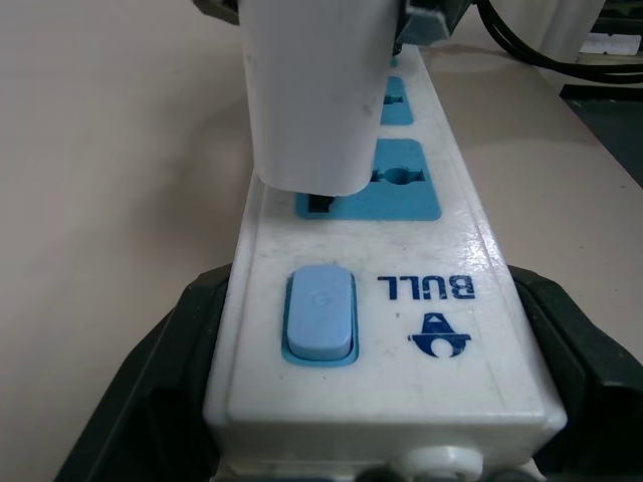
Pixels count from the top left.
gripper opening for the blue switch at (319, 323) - 1.2 centimetres.
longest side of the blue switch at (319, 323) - 1.8 centimetres.
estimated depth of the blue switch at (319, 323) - 6.7 centimetres.
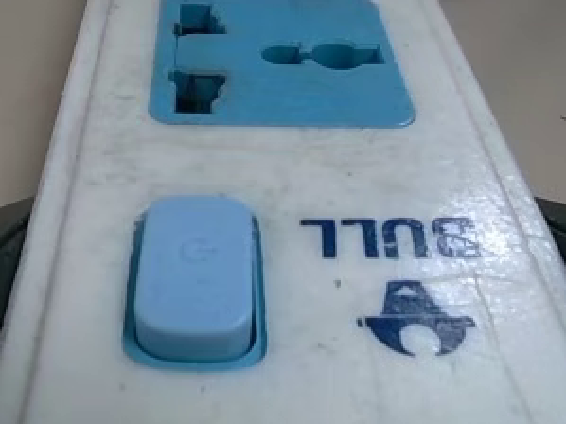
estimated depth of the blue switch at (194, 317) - 6.3 centimetres.
